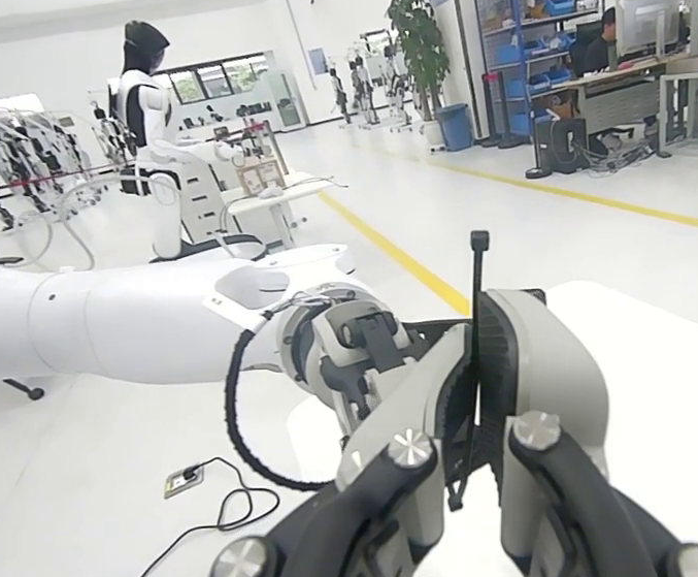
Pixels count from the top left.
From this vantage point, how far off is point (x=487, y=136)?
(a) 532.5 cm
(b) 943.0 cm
a
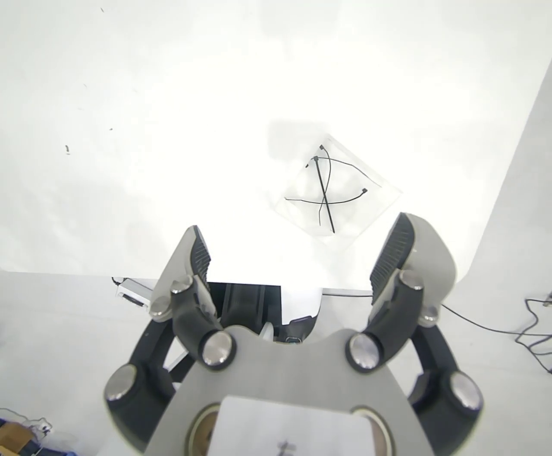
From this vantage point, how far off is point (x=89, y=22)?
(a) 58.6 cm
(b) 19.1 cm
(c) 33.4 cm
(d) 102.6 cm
b
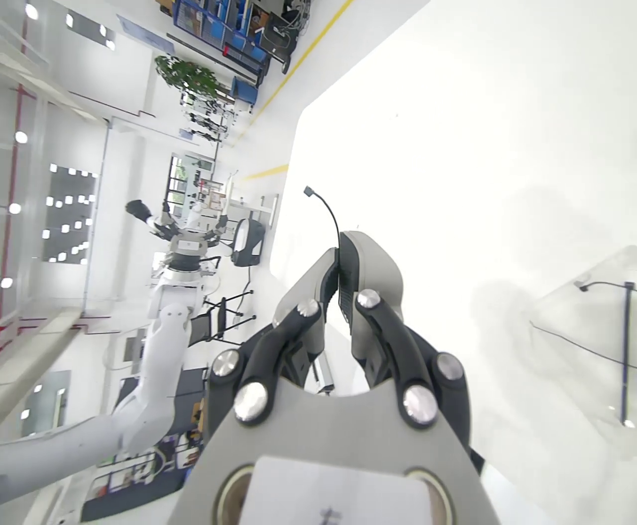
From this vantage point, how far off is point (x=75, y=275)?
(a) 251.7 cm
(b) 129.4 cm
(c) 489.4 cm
c
